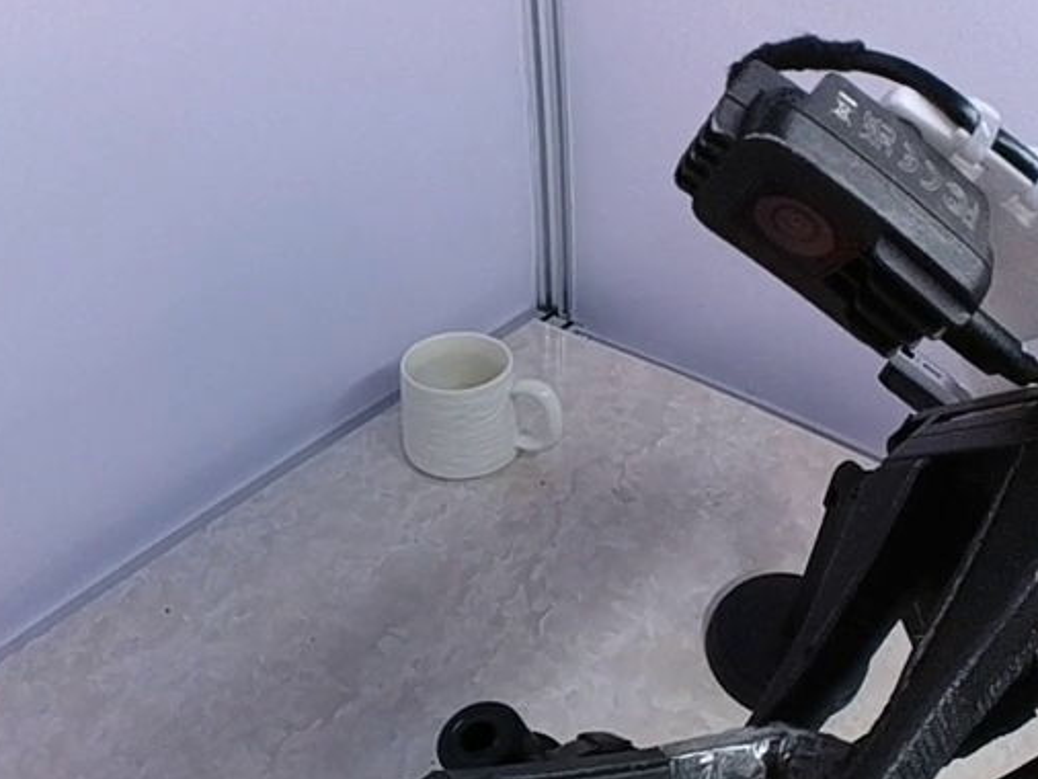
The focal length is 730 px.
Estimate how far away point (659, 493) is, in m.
0.55
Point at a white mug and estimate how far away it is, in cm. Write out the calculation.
Position in the image: (462, 404)
Edge pixels: (401, 406), (559, 406)
Apparent span = 559 - 401 = 158 px
Actual span ~ 12.4 cm
Depth = focal length * actual span / apparent span = 730 * 12.4 / 158 = 57.3 cm
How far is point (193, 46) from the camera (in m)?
0.44
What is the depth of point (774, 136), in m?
0.09
